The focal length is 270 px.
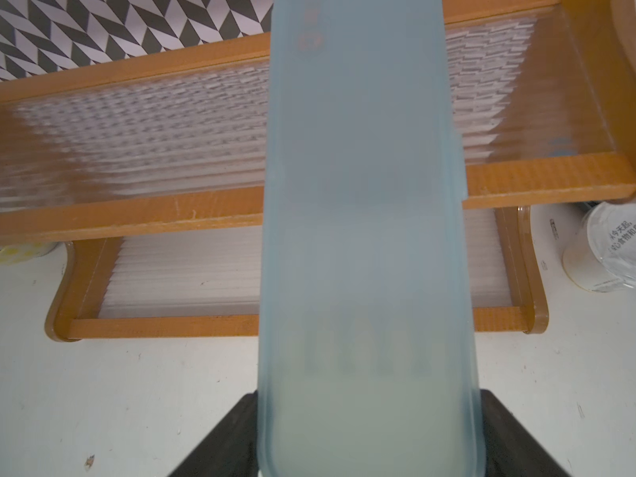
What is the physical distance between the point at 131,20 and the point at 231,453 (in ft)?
1.32

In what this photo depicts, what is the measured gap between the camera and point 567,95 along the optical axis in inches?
5.07

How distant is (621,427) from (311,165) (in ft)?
1.00

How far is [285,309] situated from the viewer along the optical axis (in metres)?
0.10

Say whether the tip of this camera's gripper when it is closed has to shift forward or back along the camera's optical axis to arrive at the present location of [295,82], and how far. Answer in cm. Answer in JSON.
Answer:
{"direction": "forward", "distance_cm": 2.4}

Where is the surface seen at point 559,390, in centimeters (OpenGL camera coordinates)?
(20.3, -11.9, -20.4)

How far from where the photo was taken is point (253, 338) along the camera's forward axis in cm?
28.3

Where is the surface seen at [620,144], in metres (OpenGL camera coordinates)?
(0.138, 0.040, -0.111)

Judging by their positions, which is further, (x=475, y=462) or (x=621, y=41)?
(x=621, y=41)

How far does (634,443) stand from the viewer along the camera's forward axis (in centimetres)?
18.2

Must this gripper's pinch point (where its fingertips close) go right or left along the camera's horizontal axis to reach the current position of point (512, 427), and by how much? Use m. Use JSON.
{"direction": "right", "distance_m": 0.038}

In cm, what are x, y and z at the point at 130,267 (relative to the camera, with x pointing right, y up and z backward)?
(-22.4, -3.3, -34.2)

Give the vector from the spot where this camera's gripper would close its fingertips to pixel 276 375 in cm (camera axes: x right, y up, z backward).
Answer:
(-2.7, 0.8, -0.1)

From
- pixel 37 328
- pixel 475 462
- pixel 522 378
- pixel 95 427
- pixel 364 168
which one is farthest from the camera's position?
pixel 37 328

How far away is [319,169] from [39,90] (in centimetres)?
26.4

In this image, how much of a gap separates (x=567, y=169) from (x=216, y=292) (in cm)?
30.4

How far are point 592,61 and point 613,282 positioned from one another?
0.514 feet

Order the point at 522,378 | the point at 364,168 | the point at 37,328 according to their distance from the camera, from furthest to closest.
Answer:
the point at 37,328, the point at 522,378, the point at 364,168

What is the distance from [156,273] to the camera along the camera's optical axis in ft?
1.08

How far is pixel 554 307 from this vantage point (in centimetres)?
22.5

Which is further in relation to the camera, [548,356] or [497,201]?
[548,356]

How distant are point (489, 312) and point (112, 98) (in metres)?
0.34

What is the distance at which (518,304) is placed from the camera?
0.708 feet

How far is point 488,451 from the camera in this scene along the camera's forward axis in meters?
0.07

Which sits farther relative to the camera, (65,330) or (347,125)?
(65,330)

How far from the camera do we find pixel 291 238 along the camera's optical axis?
4.07 inches

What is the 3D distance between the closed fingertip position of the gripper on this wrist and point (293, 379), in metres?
0.02
